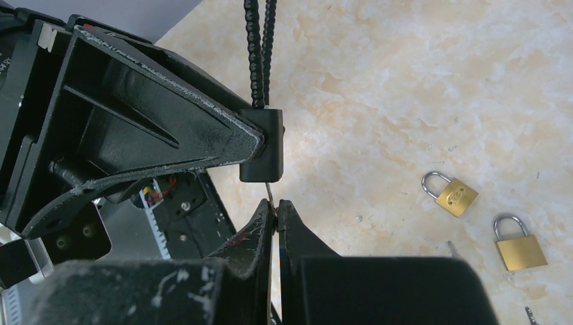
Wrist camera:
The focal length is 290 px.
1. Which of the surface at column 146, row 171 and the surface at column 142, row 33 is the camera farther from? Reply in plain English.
The surface at column 142, row 33, by depth.
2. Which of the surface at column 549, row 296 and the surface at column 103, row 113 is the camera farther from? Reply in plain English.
The surface at column 549, row 296, by depth.
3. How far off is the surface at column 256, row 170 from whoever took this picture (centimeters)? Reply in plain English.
Close to 12.3 centimeters.
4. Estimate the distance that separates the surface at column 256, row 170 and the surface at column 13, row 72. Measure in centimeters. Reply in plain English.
That's roughly 10.5 centimeters.
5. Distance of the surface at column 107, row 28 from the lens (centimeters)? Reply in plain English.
Roughly 13.2 centimeters from the viewpoint.
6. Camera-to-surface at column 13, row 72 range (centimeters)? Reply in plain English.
11.6 centimeters from the camera.
